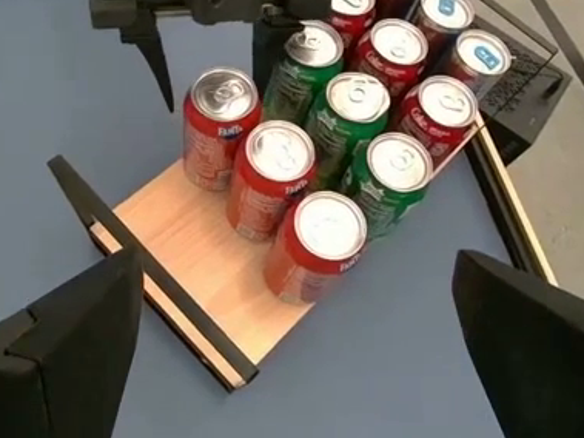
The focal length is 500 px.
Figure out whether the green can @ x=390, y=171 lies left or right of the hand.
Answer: right
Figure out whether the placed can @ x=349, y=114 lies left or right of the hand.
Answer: right
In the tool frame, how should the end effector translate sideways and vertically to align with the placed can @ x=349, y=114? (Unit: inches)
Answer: 2.5 in right; 1.3 in down
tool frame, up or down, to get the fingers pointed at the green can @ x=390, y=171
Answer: down
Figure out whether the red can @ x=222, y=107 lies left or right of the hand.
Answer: left
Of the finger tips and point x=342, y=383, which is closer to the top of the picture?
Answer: the finger tips
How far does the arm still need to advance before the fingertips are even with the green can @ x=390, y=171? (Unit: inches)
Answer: 10.8 in
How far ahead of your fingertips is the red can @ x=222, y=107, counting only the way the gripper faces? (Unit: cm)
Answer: 32.1 cm
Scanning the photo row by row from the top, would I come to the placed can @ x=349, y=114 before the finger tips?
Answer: yes
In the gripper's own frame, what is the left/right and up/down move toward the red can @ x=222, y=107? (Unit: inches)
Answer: 1.6 in left; 1.1 in down
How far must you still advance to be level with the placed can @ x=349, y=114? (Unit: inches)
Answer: 12.2 in
